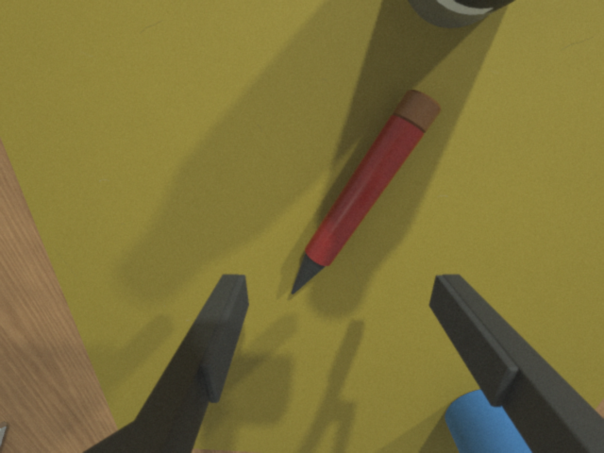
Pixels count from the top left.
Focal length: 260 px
distance camera the hex key located at [2, 430]
Roughly is fine.
212 millimetres from the camera.
Quick one: how much further out is the cylinder located at [482, 427] than the marker located at [368, 181]? Roughly is fine.
Roughly 54 millimetres.
Determine the distance from the marker located at [368, 181] to the cylinder located at [482, 427]. Roughly is fine.
Best guess: 178 millimetres.
Which object, the surface at [408, 342] or the surface at [265, 402], has more distance to the camera?
My answer is the surface at [265, 402].
What's the camera depth reading for the surface at [541, 27]? Roughly is fine.
It's 99 millimetres away.
What's the camera depth reading for the surface at [86, 394]? Roughly is fine.
Approximately 197 millimetres.
Taking depth into account, what's the distance between the surface at [541, 27] and the hex key located at [2, 430]? Roughly is fine.
It comes to 433 millimetres.
I'm wondering how far the surface at [86, 394] is from the surface at [85, 226]. Roughly is fine.
It's about 148 millimetres.
